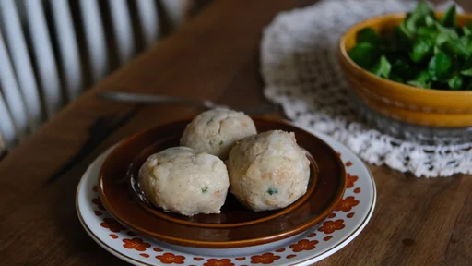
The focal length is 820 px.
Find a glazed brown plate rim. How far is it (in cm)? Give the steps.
Position in the image: (248, 240)
Edges: (104, 203), (344, 188)
Size in pixels = √((344 − 104)² + (203 − 188)²) = 240 px
Actual size ≈ 18.2 cm
Depth = focal length × actual size / size in pixels = 820 × 18.2 / 240 = 62.2 cm
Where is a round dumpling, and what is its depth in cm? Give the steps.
Position in the image: (184, 181)
Edges: (139, 173), (227, 188)
Size in pixels = √((227 − 139)² + (188 − 173)²) = 89 px
Actual size ≈ 6.7 cm
Depth = focal length × actual size / size in pixels = 820 × 6.7 / 89 = 61.7 cm
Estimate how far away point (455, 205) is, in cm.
70.6
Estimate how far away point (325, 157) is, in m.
0.70
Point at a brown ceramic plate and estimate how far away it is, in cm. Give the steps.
Position in the image: (232, 211)
Edges: (100, 191), (341, 197)
Size in pixels = √((341 − 100)² + (197 − 191)²) = 241 px
Actual size ≈ 18.6 cm
Depth = focal length × actual size / size in pixels = 820 × 18.6 / 241 = 63.3 cm
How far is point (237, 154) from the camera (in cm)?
64.1
